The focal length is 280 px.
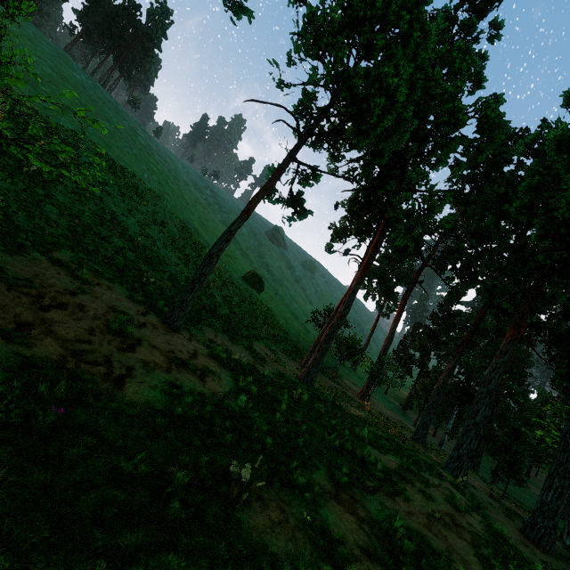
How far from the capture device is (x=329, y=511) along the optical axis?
18.6ft

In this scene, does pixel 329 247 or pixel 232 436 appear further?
pixel 329 247

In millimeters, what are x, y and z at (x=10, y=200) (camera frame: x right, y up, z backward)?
(-12028, 3684, -12477)

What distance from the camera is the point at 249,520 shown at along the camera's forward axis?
4.31m

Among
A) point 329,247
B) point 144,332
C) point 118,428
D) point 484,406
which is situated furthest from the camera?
point 329,247

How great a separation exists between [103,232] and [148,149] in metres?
56.4

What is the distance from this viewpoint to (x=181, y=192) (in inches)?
2469

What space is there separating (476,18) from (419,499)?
30.5m

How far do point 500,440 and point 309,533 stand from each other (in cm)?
3116

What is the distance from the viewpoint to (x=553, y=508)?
14.3 metres

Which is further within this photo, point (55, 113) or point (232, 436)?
point (55, 113)

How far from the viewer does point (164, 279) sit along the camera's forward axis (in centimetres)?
1898

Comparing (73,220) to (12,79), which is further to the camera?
(73,220)

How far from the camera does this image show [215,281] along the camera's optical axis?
28.5m

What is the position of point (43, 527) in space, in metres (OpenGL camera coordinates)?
(-2.28, -2.29, -2.69)

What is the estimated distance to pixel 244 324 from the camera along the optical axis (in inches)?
996

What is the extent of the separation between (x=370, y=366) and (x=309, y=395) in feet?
44.8

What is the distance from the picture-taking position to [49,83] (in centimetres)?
3478

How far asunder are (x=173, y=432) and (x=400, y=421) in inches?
1271

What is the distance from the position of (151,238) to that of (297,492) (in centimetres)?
2246

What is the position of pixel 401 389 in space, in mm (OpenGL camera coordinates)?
(27808, -25038, -68188)

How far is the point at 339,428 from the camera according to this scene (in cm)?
1205

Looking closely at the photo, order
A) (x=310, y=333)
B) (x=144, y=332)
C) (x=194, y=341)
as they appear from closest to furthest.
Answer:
(x=144, y=332) → (x=194, y=341) → (x=310, y=333)
